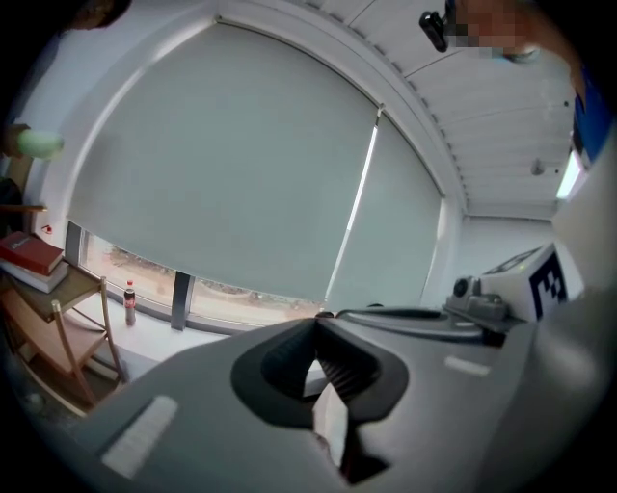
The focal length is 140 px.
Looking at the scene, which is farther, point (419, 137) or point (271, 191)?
point (419, 137)

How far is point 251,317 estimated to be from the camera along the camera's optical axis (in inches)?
35.83

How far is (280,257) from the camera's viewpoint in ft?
2.526

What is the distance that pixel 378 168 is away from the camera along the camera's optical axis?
3.476 ft

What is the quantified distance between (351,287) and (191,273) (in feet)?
3.301

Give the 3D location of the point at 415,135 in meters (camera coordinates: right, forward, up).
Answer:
(1.160, 1.206, 1.262)

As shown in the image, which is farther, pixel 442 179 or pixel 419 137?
pixel 442 179

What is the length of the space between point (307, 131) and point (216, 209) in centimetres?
68.3

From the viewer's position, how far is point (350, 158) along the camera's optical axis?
912mm

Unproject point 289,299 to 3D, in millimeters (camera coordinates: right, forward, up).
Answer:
(-166, 1026, -394)

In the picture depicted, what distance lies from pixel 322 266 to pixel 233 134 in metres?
0.890

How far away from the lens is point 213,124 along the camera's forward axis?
518 mm

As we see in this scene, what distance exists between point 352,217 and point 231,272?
814 millimetres

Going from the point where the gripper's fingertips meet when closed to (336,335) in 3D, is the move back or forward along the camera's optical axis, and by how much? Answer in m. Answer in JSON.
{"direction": "back", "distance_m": 0.029}

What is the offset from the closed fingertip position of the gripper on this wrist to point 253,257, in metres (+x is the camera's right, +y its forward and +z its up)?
(-0.307, 0.594, -0.003)

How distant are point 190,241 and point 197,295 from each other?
39.9 cm

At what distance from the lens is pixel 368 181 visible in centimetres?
101.8

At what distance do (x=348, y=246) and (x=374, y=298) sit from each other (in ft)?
1.958

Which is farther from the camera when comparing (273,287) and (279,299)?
(279,299)

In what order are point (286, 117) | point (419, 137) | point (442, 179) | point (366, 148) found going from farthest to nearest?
point (442, 179)
point (419, 137)
point (366, 148)
point (286, 117)

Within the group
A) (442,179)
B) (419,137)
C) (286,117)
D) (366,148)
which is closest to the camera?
(286,117)

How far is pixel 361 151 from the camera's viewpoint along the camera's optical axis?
95.1 centimetres

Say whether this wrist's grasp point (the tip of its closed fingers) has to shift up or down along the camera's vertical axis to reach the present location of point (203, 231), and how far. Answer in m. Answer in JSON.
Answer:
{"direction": "up", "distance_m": 0.122}

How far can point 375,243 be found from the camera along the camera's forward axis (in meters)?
1.121

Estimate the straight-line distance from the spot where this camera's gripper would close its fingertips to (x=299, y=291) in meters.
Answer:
0.770

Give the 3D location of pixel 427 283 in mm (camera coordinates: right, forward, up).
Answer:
(1718, 1816, -558)

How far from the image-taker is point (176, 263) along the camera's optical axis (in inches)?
21.02
